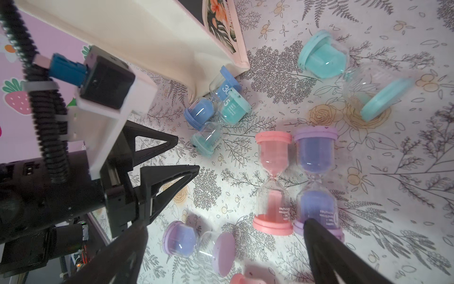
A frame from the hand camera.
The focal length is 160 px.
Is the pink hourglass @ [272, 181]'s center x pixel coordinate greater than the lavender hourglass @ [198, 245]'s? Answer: yes
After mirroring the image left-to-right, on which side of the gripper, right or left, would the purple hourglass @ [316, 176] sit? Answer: left
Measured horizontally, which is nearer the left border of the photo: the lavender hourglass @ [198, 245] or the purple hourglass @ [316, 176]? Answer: the lavender hourglass
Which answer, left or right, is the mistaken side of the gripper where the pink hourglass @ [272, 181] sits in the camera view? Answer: left
